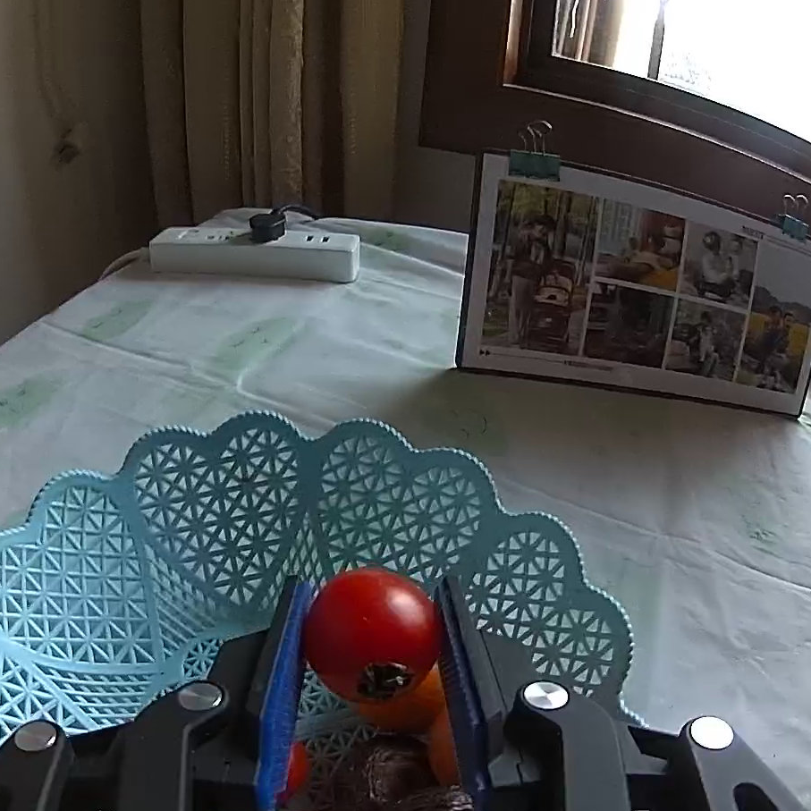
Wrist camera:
Prompt: Which side of the clipped photo board at (x=599, y=280) do I nudge, right or left, so it ends up farther from the middle of the image?
a: left
b: right
Response: a: left

Prompt: Does the clipped photo board at (x=599, y=280) appear somewhere other than left of the photo's centre?
a: yes
b: no
Response: a: yes

Prompt: If the only one of the tomato at (x=371, y=638) and the white power strip left unmoved is the one nearest the lens, is the tomato at (x=371, y=638) left unmoved?
a: no
b: yes
Response: b: yes

Prompt: As a diptych made by cutting this image in two, which panel shows the part of the blue lattice basket at (x=113, y=598), left or right?
a: left
b: right
Response: a: left

